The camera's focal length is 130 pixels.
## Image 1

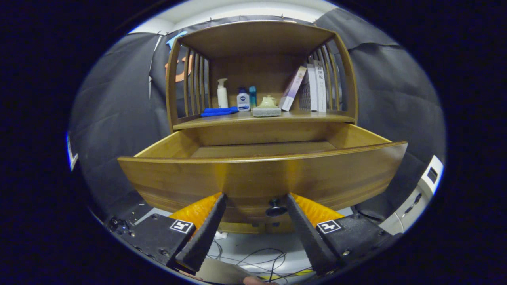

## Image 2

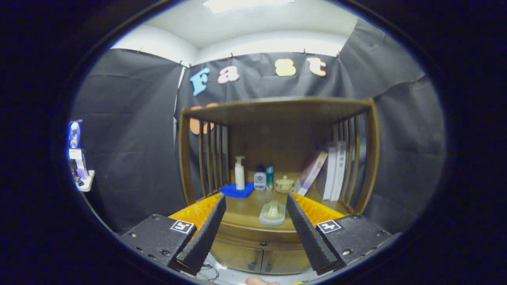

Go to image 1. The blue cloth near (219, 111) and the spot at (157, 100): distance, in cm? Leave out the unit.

86.4

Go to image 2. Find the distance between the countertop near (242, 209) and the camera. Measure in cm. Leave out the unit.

39.0

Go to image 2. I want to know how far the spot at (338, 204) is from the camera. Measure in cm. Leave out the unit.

34.4

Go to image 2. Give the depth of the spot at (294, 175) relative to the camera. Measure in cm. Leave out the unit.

58.7

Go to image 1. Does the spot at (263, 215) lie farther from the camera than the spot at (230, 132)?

no

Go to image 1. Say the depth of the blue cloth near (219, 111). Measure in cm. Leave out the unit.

49.5

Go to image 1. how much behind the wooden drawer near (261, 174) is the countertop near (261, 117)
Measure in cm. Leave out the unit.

18.5

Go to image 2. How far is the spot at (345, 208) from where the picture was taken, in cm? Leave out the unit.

29.7

